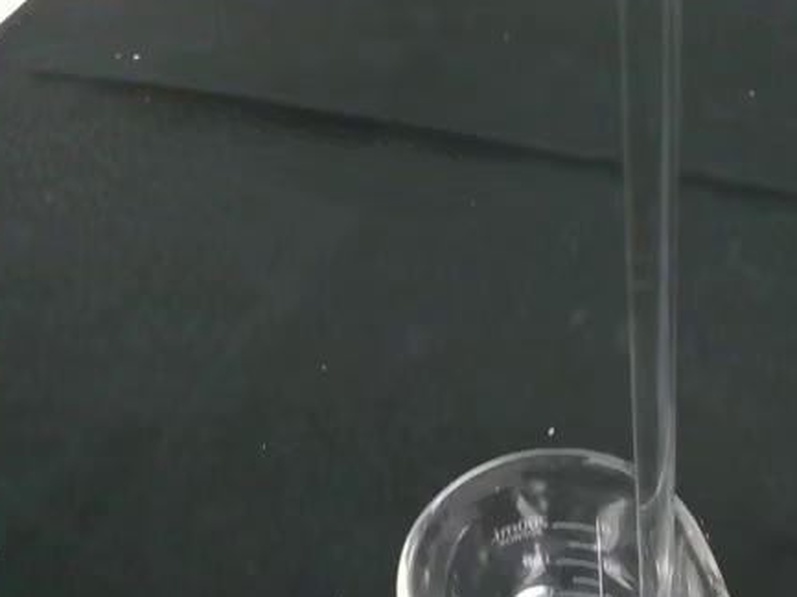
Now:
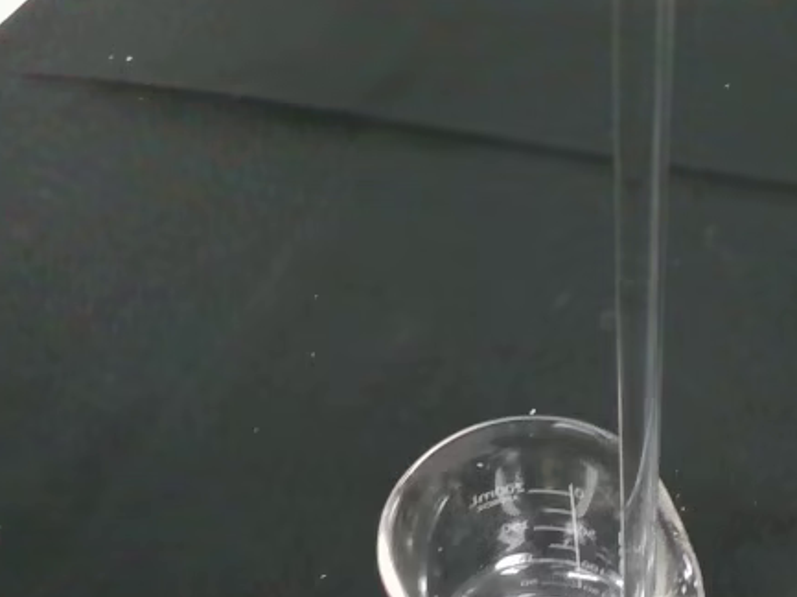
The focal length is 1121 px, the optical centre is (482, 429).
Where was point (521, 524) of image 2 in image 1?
[544, 557]
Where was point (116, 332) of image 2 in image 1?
[121, 342]
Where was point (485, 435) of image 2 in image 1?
[510, 468]
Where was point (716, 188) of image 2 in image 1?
[741, 201]
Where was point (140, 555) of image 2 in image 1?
[144, 577]
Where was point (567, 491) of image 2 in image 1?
[594, 526]
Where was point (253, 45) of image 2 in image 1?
[263, 45]
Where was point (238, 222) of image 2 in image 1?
[247, 229]
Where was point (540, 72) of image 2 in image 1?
[558, 77]
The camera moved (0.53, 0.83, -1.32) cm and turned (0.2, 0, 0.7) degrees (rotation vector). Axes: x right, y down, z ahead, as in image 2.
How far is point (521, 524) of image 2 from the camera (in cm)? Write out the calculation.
In image 1: (544, 557)
Lens distortion: small
Without the rotation = (544, 557) rotated by (-0.2, 0, -0.7) degrees = (546, 560)
Parallax in y = 560 - 524 = 36 px
Pixels from centre = 560 - 429 = 131 px
Depth = (focal length * move down - pixels from centre * move ahead) / parallax = (1121 * 0.83 - 131 * (-1.32)) / 36 = (930.43 - (-172.92)) / 36 = 1103.35 / 36 = 30.6 cm
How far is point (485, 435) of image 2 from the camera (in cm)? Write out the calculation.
In image 1: (510, 468)
Lens distortion: small
Without the rotation = (510, 468) rotated by (-0.2, 0, -0.7) degrees = (511, 472)
Parallax in y = 472 - 435 = 37 px
Pixels from centre = 472 - 429 = 43 px
Depth = (focal length * move down - pixels from centre * move ahead) / parallax = (1121 * 0.83 - 43 * (-1.32)) / 37 = (930.43 - (-56.76)) / 37 = 987.19 / 37 = 26.7 cm
